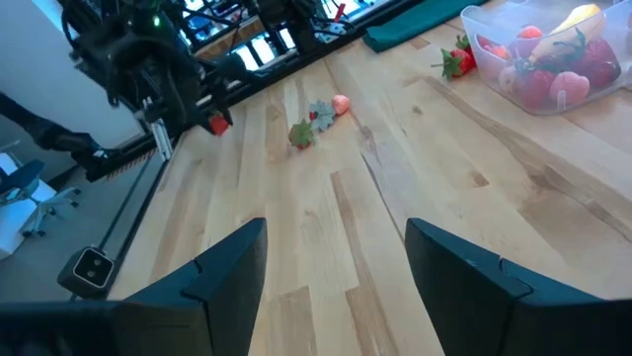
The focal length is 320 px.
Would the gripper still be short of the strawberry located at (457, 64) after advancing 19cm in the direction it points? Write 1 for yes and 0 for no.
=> 1
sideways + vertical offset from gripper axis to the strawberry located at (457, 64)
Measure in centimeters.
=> 16.4cm right; 4.8cm up
